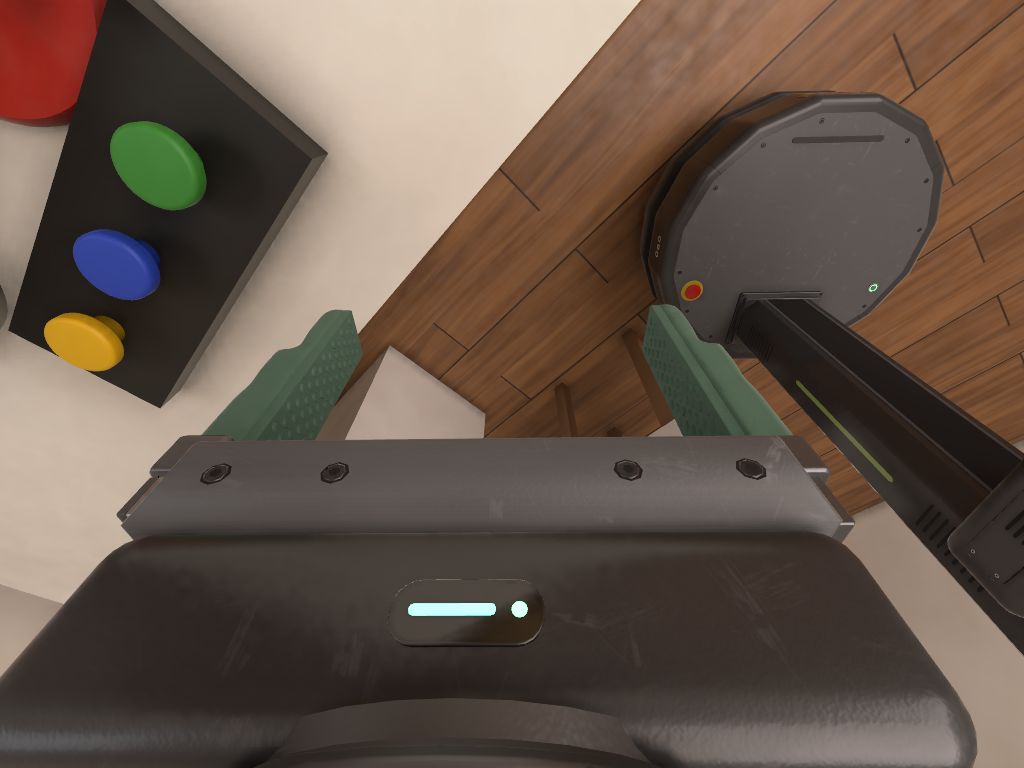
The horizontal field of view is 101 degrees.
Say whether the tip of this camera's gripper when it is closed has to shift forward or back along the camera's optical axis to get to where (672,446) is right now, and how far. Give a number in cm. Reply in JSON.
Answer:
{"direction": "back", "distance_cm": 8.6}

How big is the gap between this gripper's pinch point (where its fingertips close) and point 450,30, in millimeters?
279

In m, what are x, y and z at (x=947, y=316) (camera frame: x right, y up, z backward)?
(1.297, 0.201, -1.250)

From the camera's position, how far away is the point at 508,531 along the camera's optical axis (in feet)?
0.21

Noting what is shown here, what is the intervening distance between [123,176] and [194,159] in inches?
2.04

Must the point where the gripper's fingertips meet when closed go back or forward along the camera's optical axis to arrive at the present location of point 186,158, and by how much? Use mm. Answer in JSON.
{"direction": "forward", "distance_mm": 129}

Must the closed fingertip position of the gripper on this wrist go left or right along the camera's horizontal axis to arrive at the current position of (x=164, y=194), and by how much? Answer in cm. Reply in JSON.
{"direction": "left", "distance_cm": 24.8}

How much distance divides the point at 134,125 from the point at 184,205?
5.1 cm

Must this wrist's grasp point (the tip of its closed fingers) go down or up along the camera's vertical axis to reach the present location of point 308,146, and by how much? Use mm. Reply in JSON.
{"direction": "up", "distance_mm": 167}

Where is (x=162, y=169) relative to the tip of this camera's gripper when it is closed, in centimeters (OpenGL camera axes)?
(-24.1, 13.0, -13.2)

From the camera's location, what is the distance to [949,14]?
858 mm

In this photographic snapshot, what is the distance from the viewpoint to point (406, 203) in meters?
0.37

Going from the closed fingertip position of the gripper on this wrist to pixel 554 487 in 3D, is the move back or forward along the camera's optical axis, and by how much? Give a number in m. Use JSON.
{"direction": "back", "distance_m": 0.094}

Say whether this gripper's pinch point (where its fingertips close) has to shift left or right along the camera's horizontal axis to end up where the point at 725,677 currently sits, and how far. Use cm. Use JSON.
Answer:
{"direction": "right", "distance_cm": 2.8}

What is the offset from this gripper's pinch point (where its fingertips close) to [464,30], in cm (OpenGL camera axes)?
(-3.0, 23.6, -14.3)

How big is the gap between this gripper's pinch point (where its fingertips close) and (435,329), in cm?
114.7

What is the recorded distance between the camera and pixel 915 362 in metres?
1.34

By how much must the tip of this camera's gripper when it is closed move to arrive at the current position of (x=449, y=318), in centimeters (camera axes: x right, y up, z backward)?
(-18.3, 17.5, -109.3)

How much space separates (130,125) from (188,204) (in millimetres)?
52

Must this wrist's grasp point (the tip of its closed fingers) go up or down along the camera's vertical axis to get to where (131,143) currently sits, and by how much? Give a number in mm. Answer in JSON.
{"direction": "up", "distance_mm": 143}
